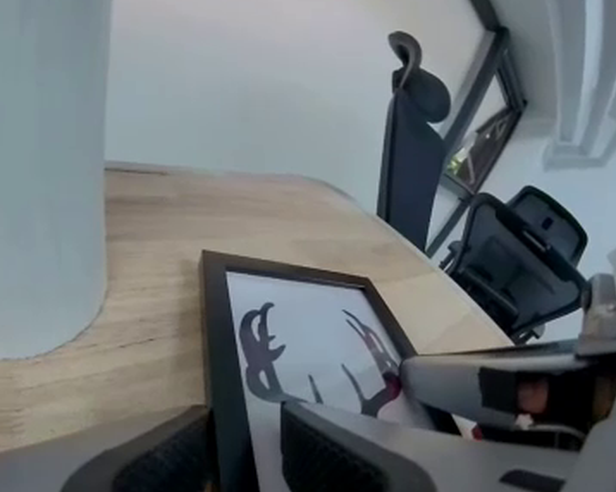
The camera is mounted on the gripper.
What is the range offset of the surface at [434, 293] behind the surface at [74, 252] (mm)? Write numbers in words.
Two hundred fifty-two millimetres
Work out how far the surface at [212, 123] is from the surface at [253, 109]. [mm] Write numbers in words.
One hundred twenty-six millimetres
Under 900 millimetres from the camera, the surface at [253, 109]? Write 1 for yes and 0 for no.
1
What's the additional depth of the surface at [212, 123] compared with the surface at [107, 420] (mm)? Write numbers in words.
Five hundred seventy-eight millimetres
